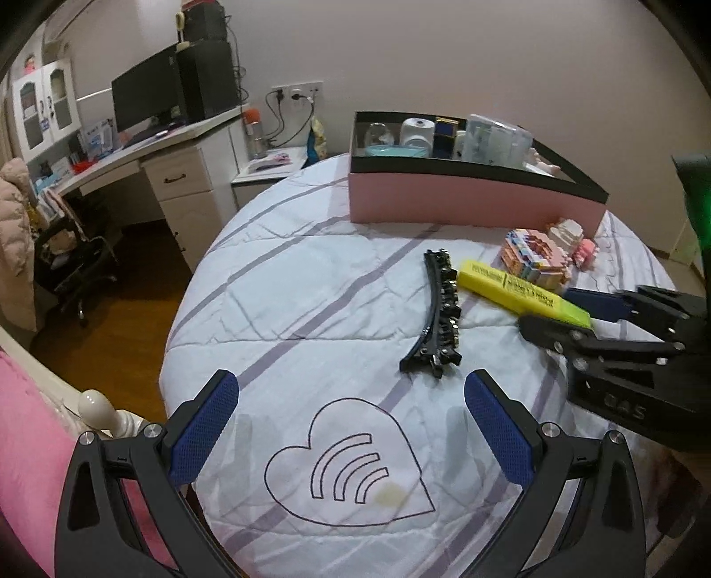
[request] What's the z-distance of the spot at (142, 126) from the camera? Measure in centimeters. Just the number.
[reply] 102.0
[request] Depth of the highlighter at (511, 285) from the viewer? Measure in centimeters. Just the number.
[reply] 15.1
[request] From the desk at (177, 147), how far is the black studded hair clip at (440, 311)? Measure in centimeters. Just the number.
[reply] 104.3
